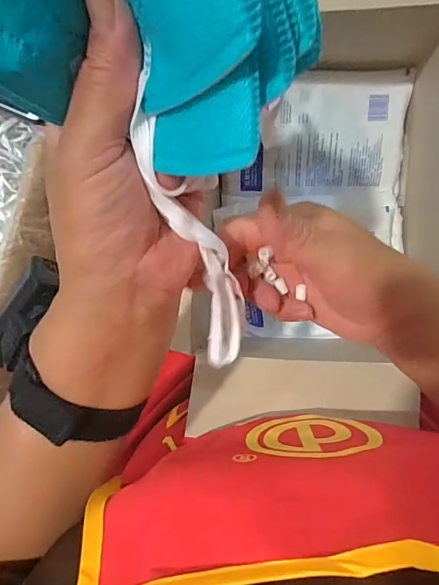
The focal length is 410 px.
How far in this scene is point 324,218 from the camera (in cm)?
22.5

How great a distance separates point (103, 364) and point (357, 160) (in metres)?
0.344

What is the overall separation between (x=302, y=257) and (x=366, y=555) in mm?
126

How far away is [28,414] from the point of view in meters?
0.202

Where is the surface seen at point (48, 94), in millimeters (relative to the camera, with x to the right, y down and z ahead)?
(-63, -72, 156)

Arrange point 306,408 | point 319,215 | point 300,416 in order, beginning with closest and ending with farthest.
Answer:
point 319,215 → point 300,416 → point 306,408

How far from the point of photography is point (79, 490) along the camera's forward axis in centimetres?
22.2

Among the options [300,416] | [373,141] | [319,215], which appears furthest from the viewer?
[373,141]

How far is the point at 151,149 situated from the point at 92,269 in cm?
5.6

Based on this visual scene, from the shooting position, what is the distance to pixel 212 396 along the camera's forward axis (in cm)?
33.6

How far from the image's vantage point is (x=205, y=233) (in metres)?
0.191

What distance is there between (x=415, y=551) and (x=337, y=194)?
354 mm

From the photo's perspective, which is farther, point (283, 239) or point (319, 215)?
point (319, 215)

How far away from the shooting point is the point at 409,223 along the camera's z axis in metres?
0.409

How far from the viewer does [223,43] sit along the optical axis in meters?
0.116

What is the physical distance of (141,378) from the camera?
0.707 feet

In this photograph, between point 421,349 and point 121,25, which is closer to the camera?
point 121,25

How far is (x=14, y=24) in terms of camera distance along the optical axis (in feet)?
0.445

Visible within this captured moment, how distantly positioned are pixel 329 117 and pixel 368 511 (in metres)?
0.363

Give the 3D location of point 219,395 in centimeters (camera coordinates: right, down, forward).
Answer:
(0.0, 8.6, 33.6)

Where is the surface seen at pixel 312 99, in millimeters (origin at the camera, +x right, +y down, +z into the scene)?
(91, -186, 407)

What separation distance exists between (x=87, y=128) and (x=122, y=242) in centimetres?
4.4

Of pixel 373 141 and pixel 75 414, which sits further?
pixel 373 141
